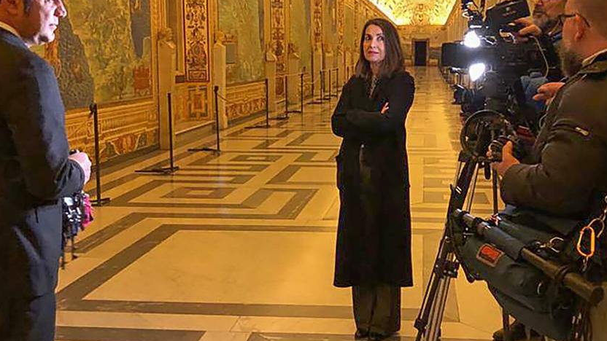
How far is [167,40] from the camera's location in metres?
12.7

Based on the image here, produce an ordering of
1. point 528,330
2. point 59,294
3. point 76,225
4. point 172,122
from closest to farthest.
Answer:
1. point 76,225
2. point 528,330
3. point 59,294
4. point 172,122

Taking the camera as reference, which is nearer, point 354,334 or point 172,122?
point 354,334

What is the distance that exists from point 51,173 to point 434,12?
63.1 m

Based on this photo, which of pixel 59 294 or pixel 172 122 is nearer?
pixel 59 294

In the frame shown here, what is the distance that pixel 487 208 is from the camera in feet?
25.8

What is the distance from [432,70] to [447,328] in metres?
52.9

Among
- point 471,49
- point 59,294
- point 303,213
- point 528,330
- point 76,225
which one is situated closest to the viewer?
point 76,225

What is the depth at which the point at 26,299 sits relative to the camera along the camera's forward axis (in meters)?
2.29

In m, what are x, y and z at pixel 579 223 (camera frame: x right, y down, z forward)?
(0.80, 0.15, 2.02)

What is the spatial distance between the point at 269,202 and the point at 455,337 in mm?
4264

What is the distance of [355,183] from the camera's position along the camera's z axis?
402cm

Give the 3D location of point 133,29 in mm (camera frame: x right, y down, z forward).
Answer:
(-2708, -2265, 11715)

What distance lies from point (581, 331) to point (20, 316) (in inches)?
66.9

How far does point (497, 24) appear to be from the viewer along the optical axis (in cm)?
351

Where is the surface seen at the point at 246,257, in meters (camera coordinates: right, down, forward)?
(-0.48, 0.74, 6.07)

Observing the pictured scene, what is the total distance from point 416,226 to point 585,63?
5248mm

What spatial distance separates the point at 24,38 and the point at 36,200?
50 cm

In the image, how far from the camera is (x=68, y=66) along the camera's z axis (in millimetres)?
9551

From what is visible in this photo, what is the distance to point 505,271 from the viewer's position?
205 centimetres

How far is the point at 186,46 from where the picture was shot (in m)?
14.5

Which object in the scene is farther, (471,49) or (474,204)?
(474,204)

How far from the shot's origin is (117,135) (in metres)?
11.0
